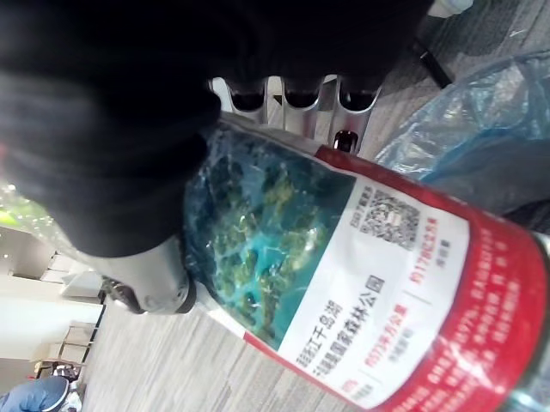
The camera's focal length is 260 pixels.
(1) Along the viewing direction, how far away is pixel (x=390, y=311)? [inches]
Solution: 2.4 inches
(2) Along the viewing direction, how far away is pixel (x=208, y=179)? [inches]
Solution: 3.0 inches
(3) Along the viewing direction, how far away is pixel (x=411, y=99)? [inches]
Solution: 22.2 inches
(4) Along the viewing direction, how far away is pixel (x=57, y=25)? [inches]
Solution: 1.3 inches
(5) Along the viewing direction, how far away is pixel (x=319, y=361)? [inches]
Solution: 2.6 inches
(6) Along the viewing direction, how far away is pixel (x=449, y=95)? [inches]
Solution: 7.8 inches
